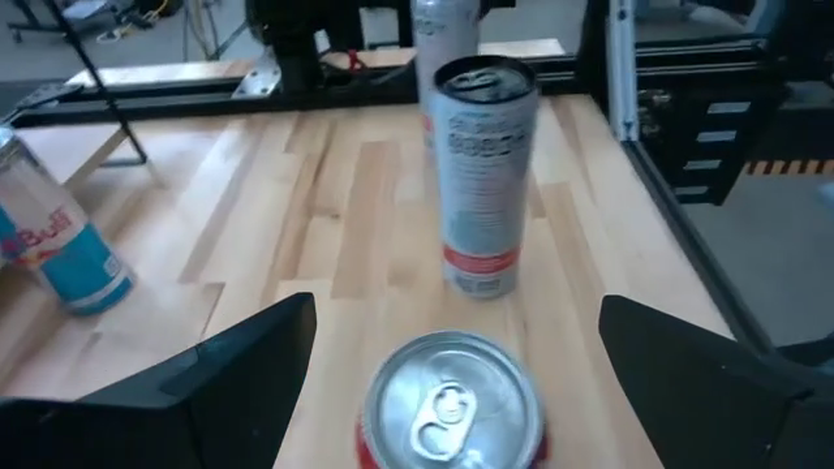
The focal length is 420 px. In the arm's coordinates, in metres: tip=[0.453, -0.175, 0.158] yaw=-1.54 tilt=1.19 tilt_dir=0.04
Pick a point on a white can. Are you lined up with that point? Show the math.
White can: pixel (485, 104)
Spot straight below the gripper: (456, 385)
Error right in the picture: about 0.021 m
Error up in the picture: about 0.122 m
Picture right, in the arm's axes = (cos(yaw), sin(yaw)) = (cos(-1.54), sin(-1.54)) = (0.031, -1.000)
Picture up, in the arm's axes = (-sin(yaw), cos(yaw)) = (1.000, 0.031)
Move = error right * picture right + error up * picture up = 0.021 * (0.031, -1.000) + 0.122 * (1.000, 0.031) = (0.123, -0.017) m
New position = tip + move = (0.453, -0.175) + (0.123, -0.017) = (0.576, -0.192) m
Length of the move = sqrt(0.123^2 + (-0.017)^2) = 0.124 m
Lined up (within 0.02 m)? 0.124 >= 0.02, so no
